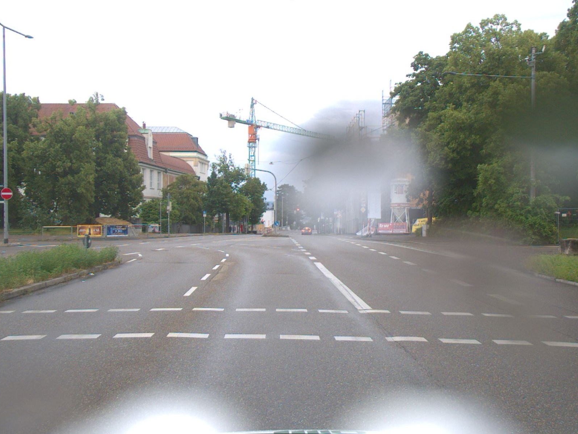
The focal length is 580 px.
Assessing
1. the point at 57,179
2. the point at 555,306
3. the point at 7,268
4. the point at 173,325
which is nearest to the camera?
the point at 173,325

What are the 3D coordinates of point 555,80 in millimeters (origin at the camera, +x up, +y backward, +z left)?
(8358, -37422, -17089)

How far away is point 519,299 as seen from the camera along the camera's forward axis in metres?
11.9

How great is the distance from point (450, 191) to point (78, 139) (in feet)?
101

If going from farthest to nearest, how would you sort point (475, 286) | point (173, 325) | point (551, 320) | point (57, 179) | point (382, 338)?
point (57, 179) > point (475, 286) > point (551, 320) > point (173, 325) > point (382, 338)

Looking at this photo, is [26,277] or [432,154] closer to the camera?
[26,277]

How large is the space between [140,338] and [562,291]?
10.2m

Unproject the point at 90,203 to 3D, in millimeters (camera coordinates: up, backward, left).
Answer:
(1256, -57682, 19669)

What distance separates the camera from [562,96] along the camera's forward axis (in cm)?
3889

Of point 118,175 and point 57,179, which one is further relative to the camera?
point 118,175

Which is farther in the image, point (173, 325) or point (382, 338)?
point (173, 325)

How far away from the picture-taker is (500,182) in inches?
1389

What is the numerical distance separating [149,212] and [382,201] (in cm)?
2993

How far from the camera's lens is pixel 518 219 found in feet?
111

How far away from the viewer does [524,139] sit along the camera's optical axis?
36.9 meters

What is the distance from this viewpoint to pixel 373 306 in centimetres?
1017

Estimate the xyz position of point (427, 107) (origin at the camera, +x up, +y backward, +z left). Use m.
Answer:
(7.58, -42.49, -10.09)

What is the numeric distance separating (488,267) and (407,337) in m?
12.8

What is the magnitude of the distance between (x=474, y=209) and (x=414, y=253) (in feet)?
57.8

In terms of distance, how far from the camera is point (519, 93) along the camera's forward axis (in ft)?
135

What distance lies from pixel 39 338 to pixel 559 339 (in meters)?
6.74

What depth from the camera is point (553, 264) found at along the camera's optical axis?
1684 cm

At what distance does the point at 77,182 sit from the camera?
50.1 meters
